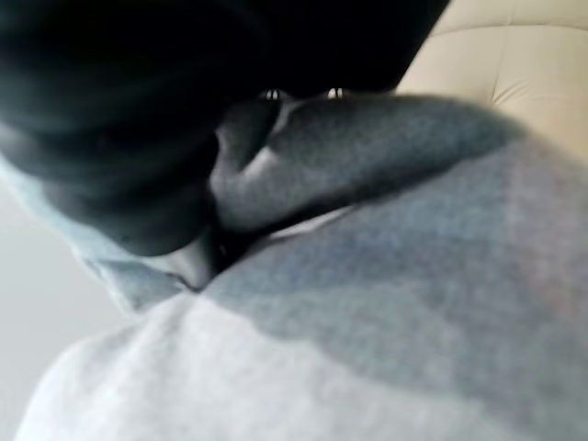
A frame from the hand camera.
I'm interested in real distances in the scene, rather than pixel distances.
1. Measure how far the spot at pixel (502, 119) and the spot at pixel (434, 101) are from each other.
1.8 centimetres.
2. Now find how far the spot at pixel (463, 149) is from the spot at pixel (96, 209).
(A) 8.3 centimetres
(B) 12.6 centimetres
(A) 8.3 centimetres
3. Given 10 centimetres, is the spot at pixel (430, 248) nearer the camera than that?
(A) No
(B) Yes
(B) Yes
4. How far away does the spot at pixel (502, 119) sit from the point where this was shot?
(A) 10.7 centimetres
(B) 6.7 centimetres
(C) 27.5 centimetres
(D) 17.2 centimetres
(B) 6.7 centimetres
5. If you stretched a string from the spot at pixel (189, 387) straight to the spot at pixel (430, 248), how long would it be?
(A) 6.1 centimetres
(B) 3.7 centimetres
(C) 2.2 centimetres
(A) 6.1 centimetres
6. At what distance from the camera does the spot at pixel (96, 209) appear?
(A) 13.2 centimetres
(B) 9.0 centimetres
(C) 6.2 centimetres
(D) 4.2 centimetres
(C) 6.2 centimetres
